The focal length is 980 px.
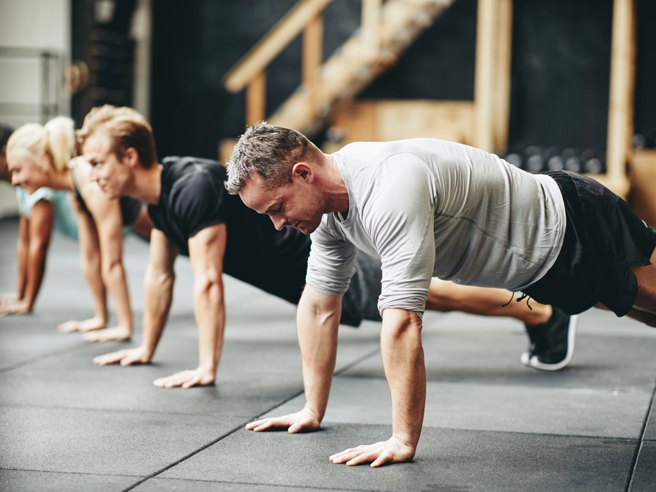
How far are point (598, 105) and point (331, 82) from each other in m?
3.43

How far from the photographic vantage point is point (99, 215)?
4.62 meters

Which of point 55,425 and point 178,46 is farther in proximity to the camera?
point 178,46

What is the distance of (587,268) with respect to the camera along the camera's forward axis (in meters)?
2.87

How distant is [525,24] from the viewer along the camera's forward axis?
1264cm

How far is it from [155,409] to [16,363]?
117 cm

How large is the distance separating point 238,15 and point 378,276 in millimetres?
10384

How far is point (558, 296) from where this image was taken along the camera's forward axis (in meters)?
2.97

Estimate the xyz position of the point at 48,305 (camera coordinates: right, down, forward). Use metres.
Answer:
(-1.77, 0.38, 6.16)

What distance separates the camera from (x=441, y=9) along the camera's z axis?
42.0ft

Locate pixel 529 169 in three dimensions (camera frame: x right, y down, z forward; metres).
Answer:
(2.46, -0.93, 12.05)

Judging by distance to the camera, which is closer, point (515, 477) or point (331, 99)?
point (515, 477)

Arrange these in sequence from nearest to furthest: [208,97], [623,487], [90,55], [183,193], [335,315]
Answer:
[623,487]
[335,315]
[183,193]
[90,55]
[208,97]

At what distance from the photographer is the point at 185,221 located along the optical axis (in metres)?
3.77

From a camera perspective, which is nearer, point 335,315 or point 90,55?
point 335,315

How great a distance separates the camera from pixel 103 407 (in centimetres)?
352

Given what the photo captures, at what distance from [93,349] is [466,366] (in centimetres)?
179

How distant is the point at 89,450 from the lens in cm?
290

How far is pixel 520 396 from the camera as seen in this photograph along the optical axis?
3797 mm

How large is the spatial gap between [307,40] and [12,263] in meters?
5.26

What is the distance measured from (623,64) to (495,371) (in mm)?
7653

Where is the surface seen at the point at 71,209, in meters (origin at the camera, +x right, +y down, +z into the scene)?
(-1.46, -0.21, 5.54)

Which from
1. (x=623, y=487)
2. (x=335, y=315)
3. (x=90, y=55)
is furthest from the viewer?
(x=90, y=55)
